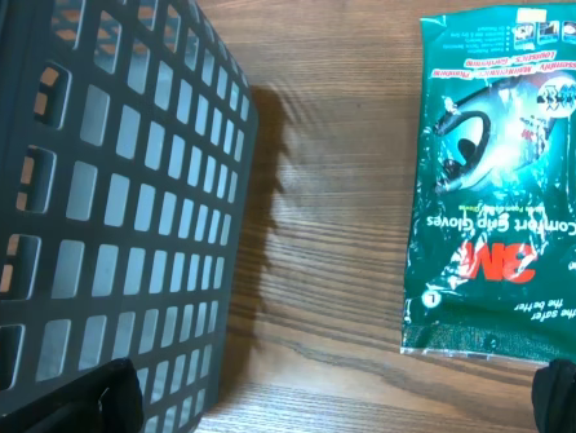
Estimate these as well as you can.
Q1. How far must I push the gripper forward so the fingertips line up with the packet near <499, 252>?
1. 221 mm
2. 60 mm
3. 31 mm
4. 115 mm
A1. 1.

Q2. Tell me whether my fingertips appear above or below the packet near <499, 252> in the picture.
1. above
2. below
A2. 2.

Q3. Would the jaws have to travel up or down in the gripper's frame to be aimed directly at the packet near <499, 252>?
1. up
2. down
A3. 2.

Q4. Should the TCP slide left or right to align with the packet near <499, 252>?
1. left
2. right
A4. 2.

